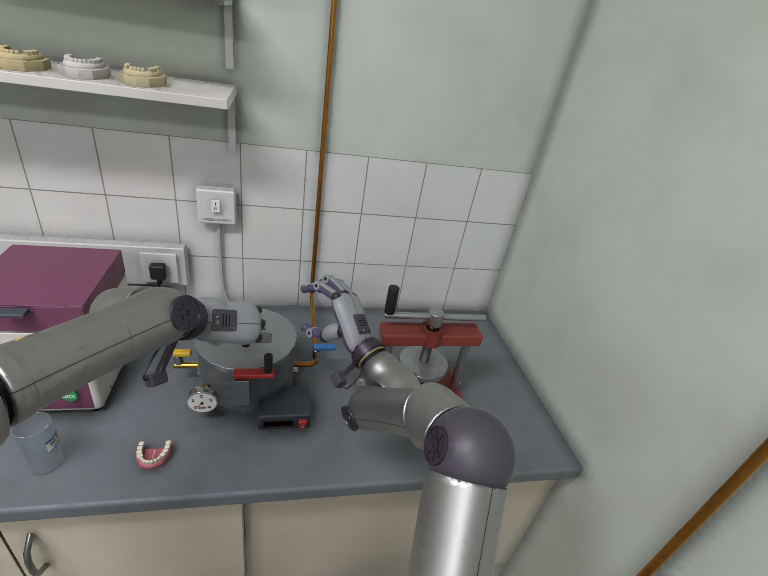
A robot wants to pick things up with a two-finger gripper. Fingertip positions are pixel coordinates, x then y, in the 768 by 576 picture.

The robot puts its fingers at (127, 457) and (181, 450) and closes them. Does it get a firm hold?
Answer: Yes

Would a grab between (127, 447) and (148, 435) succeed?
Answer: No

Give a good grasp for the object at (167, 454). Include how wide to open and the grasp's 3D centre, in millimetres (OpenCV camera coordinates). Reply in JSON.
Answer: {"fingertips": [[150, 472], [154, 445]], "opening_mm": 59, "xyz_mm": [-421, 310, 783]}

